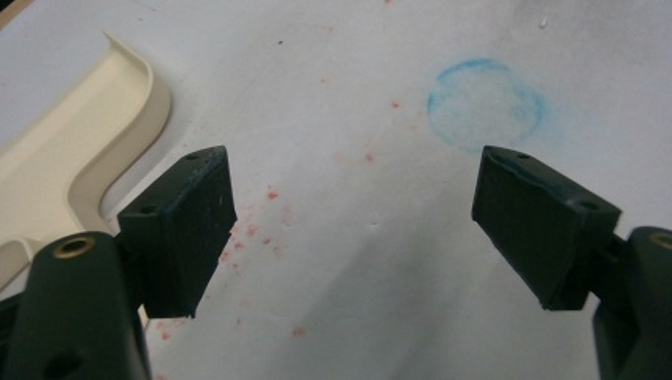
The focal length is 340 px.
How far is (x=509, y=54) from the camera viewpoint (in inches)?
5.98

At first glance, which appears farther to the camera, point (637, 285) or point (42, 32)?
point (42, 32)

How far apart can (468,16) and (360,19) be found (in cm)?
5.5

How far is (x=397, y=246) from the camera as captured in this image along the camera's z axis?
0.421 ft

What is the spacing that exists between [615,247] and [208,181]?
0.311 ft

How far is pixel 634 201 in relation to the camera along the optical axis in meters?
0.114

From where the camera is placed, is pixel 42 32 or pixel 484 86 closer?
pixel 484 86

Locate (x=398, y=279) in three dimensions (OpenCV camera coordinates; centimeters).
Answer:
(2.3, 3.2, 12.3)

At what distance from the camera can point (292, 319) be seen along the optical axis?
12.7 cm

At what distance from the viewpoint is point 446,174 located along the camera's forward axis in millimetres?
135

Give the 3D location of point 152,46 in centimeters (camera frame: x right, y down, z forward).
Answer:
(-12.1, -9.5, 22.8)

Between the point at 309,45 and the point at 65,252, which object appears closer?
the point at 65,252

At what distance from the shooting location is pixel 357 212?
0.138 m

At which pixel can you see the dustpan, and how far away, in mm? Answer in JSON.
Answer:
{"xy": [72, 149], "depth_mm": 202}

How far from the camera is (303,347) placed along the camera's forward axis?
0.398 feet

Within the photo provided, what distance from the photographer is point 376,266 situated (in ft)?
0.417

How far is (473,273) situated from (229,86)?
0.510 feet
